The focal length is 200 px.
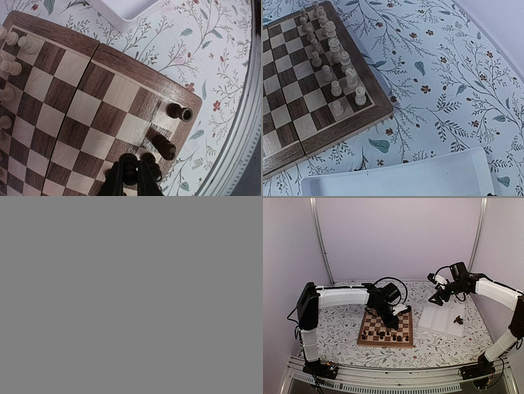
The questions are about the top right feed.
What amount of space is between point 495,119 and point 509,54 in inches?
7.72

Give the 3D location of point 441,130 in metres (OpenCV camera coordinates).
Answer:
(0.078, 0.053, 0.310)

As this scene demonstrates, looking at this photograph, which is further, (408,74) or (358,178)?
(408,74)

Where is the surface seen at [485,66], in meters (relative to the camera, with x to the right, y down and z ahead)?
(0.196, -0.068, 0.385)

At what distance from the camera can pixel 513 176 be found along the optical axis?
0.945 feet

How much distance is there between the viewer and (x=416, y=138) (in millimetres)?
299

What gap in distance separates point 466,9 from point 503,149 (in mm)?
374

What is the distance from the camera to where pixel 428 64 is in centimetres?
36.4

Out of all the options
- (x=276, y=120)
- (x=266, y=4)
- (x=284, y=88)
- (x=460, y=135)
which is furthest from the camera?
(x=266, y=4)

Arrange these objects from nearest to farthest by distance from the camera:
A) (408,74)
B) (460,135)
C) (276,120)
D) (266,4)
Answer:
(276,120), (460,135), (408,74), (266,4)

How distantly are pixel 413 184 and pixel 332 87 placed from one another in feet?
0.60

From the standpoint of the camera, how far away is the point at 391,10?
419 millimetres

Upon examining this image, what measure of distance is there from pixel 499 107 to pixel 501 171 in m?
0.12

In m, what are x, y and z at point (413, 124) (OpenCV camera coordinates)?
(0.031, 0.041, 0.308)

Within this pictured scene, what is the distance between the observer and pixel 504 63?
40.1 centimetres

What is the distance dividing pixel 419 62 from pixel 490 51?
0.611ft

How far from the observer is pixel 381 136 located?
0.962ft

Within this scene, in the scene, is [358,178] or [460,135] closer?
[358,178]

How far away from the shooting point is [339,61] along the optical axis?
30.9 centimetres

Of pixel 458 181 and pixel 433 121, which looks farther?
pixel 433 121

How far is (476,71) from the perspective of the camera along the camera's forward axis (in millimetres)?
375

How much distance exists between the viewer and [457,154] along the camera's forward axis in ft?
0.96

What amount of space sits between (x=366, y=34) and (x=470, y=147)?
287 mm
